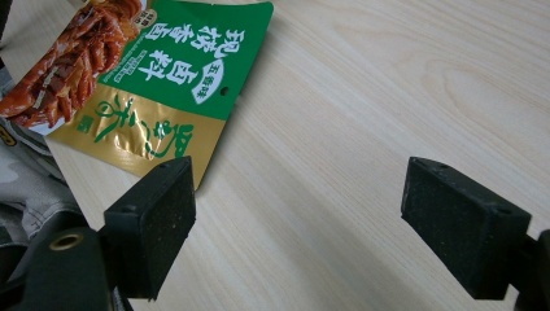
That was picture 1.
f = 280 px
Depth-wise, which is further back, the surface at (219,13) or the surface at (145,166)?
surface at (219,13)
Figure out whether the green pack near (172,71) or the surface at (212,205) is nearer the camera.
surface at (212,205)
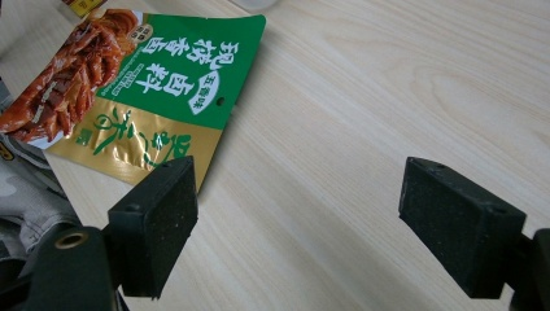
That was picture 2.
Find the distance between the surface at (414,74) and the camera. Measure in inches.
8.0
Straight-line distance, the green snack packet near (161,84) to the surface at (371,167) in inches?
7.1
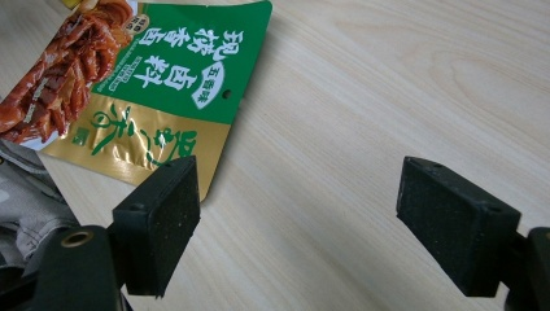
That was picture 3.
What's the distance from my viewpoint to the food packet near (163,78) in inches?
8.7
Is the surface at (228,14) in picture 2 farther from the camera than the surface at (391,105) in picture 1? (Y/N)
Y
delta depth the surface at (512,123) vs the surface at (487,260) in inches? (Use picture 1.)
4.0
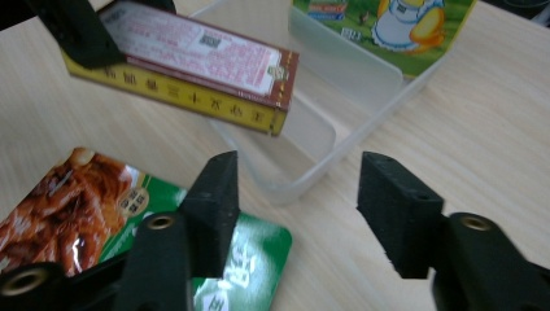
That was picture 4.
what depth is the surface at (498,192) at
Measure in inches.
8.8
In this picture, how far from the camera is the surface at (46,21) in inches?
4.7
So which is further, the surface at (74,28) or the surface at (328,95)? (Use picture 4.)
surface at (328,95)
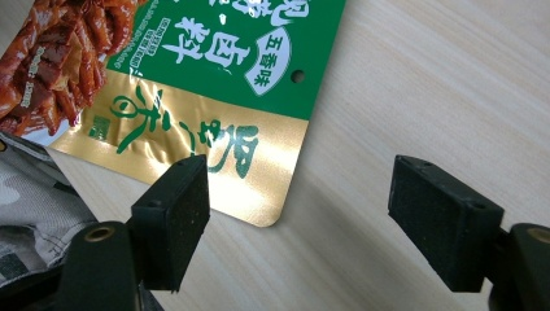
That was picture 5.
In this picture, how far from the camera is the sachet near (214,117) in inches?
6.3
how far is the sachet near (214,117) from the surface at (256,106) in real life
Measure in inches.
1.0
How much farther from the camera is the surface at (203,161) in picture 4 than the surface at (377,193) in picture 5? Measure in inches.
4.4
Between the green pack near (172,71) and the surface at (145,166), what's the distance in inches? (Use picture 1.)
3.2
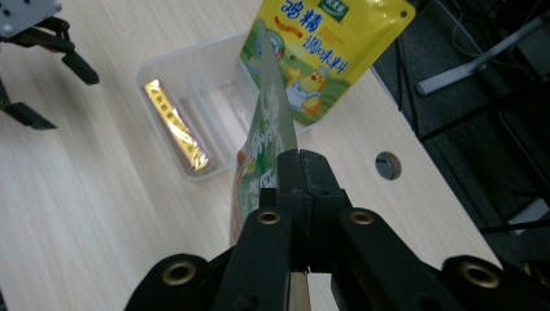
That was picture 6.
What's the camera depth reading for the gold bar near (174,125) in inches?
12.9
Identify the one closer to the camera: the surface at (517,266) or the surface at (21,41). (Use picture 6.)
surface at (21,41)
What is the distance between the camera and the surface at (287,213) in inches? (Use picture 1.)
7.0
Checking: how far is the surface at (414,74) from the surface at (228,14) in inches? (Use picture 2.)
6.9
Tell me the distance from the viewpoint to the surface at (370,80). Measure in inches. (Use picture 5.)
6.0
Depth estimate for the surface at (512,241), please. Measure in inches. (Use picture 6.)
48.7
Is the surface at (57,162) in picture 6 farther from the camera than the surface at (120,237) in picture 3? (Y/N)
Y
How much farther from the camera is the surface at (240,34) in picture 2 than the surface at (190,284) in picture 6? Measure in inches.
7.0
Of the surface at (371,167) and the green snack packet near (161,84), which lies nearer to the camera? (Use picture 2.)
surface at (371,167)
